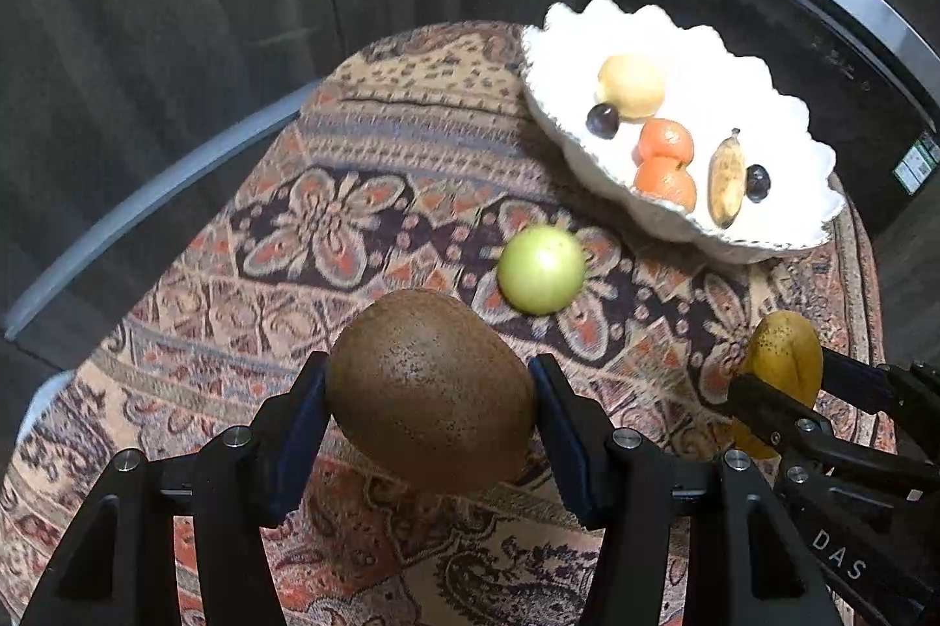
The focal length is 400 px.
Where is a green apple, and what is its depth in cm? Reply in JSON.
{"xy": [540, 269], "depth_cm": 19.4}
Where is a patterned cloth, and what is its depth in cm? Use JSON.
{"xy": [332, 220], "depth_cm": 24.9}
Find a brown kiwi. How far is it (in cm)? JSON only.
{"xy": [430, 392], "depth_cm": 8.7}
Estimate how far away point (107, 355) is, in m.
0.178
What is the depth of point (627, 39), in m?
0.305
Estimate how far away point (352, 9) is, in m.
0.379
